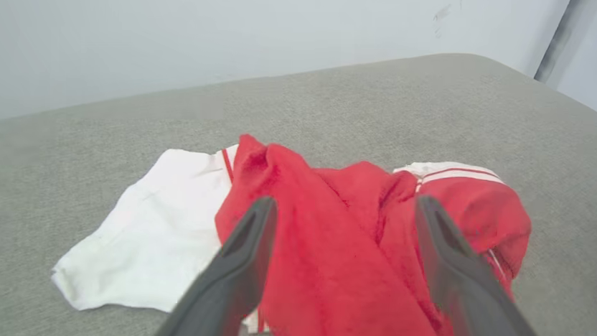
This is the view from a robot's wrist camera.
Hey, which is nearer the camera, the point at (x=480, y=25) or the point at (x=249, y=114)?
That would be the point at (x=249, y=114).

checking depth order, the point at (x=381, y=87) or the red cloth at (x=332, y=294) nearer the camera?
That would be the red cloth at (x=332, y=294).

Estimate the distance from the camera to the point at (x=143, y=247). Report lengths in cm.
The point at (x=143, y=247) sits about 24.0 centimeters away.

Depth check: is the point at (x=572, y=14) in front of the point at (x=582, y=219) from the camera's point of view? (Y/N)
N

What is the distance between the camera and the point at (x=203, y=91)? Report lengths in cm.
Maybe 45.0 centimeters.

